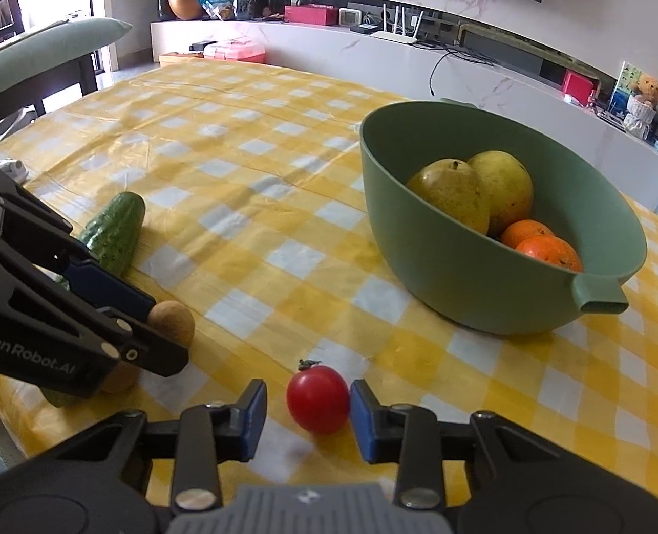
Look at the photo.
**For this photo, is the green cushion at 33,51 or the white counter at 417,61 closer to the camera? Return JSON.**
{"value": "green cushion"}

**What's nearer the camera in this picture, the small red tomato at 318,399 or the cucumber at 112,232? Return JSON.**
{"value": "small red tomato"}

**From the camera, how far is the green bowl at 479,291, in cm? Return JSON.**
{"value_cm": 17.4}

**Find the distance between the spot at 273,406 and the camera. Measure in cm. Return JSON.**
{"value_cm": 17.2}

